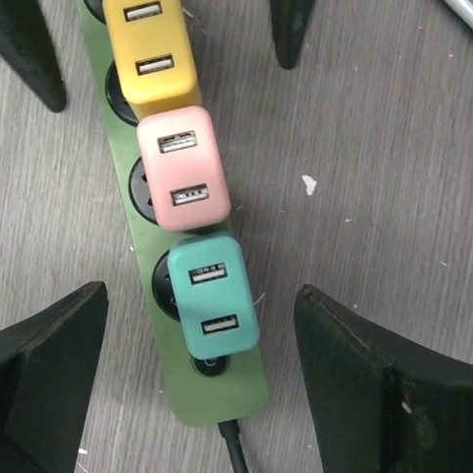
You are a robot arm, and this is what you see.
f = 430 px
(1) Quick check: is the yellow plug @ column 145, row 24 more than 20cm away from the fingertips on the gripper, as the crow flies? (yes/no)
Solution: No.
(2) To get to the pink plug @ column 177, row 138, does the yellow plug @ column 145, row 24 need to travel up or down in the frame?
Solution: Down.
